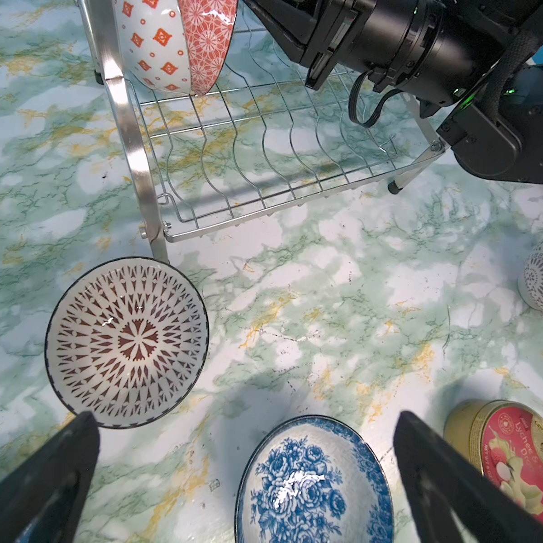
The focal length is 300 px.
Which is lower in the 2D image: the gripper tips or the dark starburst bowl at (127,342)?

The gripper tips

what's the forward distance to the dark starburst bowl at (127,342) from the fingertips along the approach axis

14.3 cm

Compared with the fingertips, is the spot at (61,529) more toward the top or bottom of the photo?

Bottom

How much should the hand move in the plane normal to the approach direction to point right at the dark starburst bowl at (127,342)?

Left: 9.8 cm, down: 9.5 cm

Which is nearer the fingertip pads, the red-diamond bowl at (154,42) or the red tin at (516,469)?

The red-diamond bowl

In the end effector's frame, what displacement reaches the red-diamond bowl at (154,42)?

Left: 6.8 cm, up: 12.0 cm, forward: 22.4 cm

